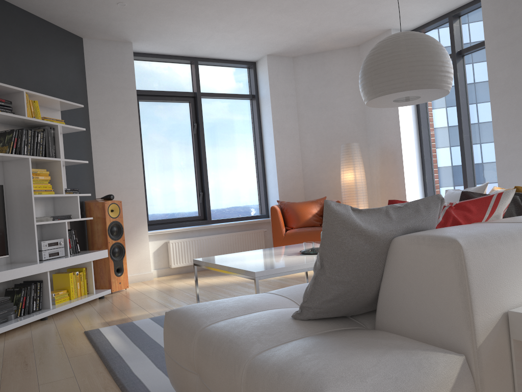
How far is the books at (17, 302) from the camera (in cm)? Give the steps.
Opposite edges: (18, 287), (17, 317)
Physical size ≈ 24.8 cm
Apparent size = √((18 - 17)² + (317 - 287)²) = 30 px
Focal length ≈ 450 px
Depth = focal length · physical size / apparent size = 450 · 24.8 / 30 = 372.0 cm
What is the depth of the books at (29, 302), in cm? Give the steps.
Opposite edges: (17, 283), (31, 313)
Physical size ≈ 28.3 cm
Apparent size = √((31 - 17)² + (313 - 283)²) = 33 px
Depth = focal length · physical size / apparent size = 450 · 28.3 / 33 = 385.9 cm
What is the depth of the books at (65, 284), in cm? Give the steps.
Opposite edges: (69, 272), (70, 299)
Physical size ≈ 26.2 cm
Apparent size = √((70 - 69)² + (299 - 272)²) = 27 px
Depth = focal length · physical size / apparent size = 450 · 26.2 / 27 = 436.7 cm
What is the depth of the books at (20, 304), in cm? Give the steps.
Opposite edges: (19, 287), (17, 317)
Physical size ≈ 25.5 cm
Apparent size = √((19 - 17)² + (317 - 287)²) = 30 px
Depth = focal length · physical size / apparent size = 450 · 25.5 / 30 = 382.5 cm
